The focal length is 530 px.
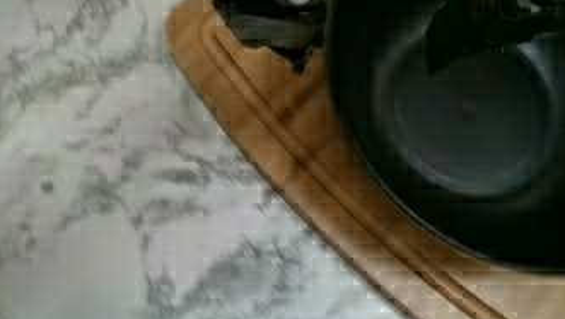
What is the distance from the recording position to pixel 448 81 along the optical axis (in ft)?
0.91

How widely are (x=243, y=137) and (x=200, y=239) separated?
0.188ft

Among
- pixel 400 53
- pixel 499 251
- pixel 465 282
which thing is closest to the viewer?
pixel 499 251

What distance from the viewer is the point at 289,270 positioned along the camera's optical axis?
0.883 feet

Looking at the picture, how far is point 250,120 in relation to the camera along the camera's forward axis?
0.27m

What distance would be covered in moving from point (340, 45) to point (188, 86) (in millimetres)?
102

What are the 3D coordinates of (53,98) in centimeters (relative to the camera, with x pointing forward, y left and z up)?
(28.4, 12.4, 3.3)

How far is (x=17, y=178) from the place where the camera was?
0.27m

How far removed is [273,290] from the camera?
0.27 meters

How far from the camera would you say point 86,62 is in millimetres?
289

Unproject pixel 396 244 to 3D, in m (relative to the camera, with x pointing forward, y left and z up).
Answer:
(0.258, -0.056, -0.042)

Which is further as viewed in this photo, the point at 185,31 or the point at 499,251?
the point at 185,31

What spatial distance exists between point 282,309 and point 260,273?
0.02 metres

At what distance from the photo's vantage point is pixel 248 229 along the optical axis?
27.3 centimetres

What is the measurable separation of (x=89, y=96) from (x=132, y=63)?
0.095 ft

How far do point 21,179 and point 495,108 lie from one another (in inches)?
9.84

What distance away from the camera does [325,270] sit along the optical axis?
0.27 metres

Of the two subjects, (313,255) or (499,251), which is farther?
(313,255)

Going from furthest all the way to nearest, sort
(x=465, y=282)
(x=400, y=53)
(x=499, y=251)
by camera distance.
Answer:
(x=400, y=53)
(x=465, y=282)
(x=499, y=251)

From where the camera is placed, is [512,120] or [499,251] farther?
[512,120]

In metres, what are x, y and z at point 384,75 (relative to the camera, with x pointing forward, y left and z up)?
(0.273, -0.053, 0.043)

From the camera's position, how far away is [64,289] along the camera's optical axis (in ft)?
0.86

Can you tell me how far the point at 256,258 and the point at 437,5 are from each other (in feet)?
0.53
